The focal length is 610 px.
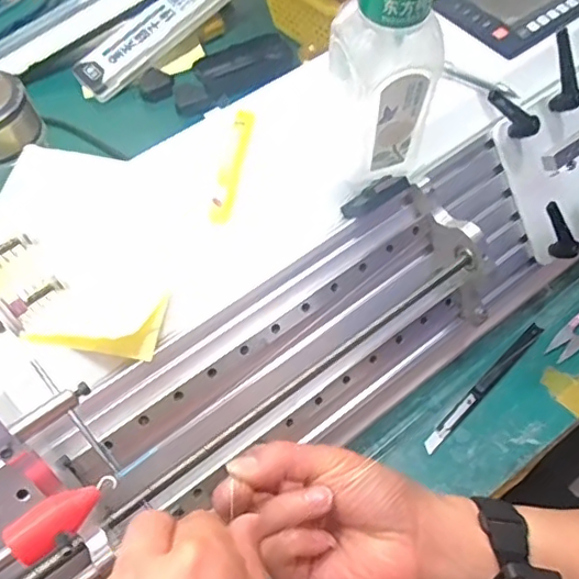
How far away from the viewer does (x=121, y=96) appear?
736mm

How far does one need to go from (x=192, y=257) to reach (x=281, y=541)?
7.69 inches

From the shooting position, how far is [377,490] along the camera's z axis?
0.325 metres

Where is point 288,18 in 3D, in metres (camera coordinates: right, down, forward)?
(0.001, -0.301, 0.732)

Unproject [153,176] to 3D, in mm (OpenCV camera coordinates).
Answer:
(-93, -76, 441)

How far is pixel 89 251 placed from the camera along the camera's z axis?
1.371ft

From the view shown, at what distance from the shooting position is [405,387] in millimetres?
462

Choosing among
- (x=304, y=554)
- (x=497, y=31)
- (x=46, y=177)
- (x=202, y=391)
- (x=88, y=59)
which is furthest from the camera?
(x=88, y=59)

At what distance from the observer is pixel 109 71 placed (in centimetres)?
73.3

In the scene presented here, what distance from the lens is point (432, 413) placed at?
1.519 ft

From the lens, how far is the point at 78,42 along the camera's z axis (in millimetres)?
798

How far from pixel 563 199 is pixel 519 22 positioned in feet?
0.475

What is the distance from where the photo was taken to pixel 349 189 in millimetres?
438

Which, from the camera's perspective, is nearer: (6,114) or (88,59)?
(6,114)

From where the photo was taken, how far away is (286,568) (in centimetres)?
32.8

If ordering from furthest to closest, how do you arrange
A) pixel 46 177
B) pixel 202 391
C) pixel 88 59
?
1. pixel 88 59
2. pixel 46 177
3. pixel 202 391

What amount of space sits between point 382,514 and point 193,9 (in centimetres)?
63.0

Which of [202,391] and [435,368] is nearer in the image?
[202,391]

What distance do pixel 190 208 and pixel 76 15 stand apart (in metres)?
0.486

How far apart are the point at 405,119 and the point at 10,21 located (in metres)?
0.678

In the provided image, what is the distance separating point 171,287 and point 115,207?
0.070 meters

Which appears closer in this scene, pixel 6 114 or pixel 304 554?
pixel 304 554

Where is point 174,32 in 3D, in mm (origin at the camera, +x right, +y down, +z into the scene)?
(-129, -287, 743)
